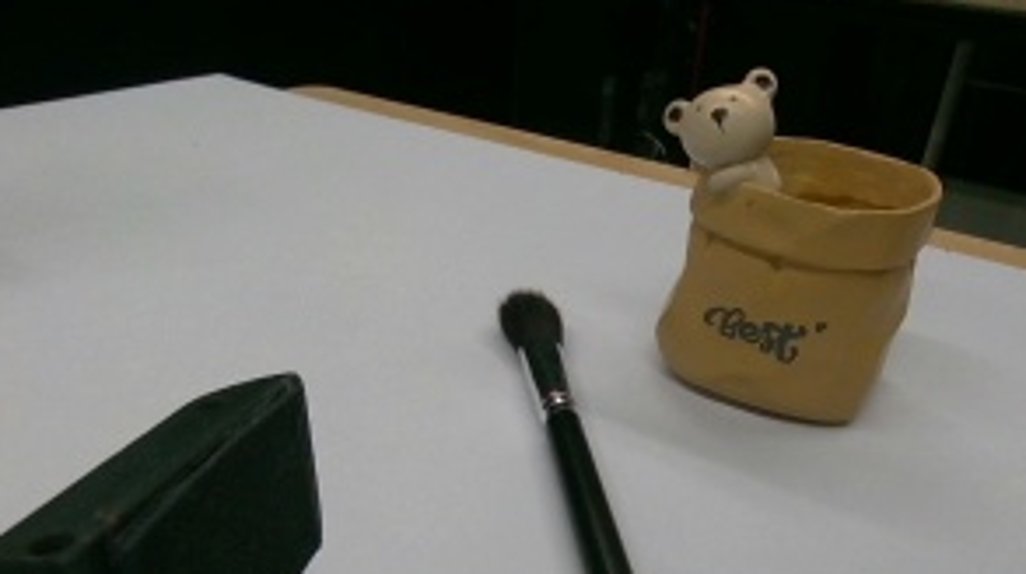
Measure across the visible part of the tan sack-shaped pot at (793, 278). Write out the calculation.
Real size ≈ 9.9 cm
Opposite edges: (727, 402), (807, 141)
Size in the image = √((807 - 727)² + (402 - 141)²) = 273 px
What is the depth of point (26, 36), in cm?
105.8
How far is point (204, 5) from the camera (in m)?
1.263
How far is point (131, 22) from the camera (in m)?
1.172
